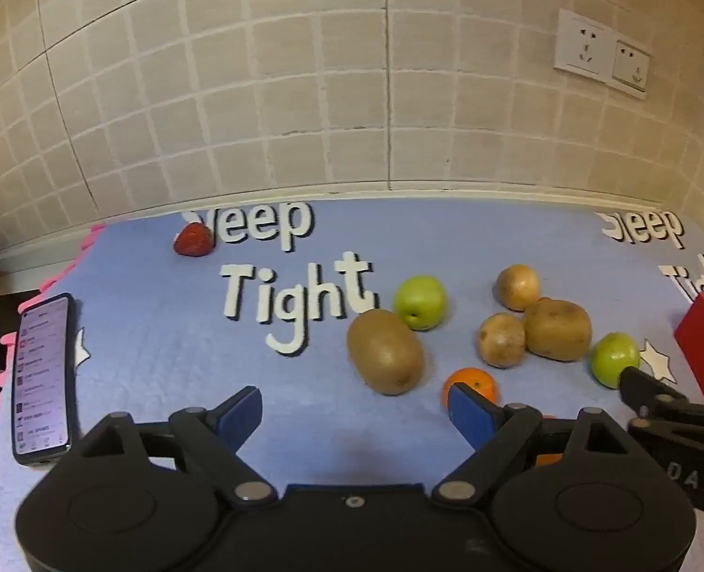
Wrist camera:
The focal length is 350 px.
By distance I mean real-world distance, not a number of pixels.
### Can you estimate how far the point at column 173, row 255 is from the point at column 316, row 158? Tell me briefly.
The distance is about 209 mm.

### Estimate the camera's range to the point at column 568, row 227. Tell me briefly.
400 mm, roughly.

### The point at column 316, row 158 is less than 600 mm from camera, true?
yes

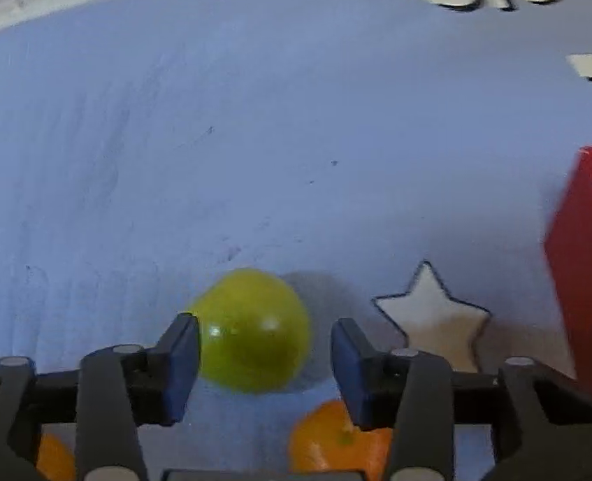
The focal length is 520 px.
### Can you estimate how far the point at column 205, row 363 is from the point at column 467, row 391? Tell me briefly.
The distance is about 124 mm.

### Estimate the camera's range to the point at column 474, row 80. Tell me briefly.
272 mm, roughly.

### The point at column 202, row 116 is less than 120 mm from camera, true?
no

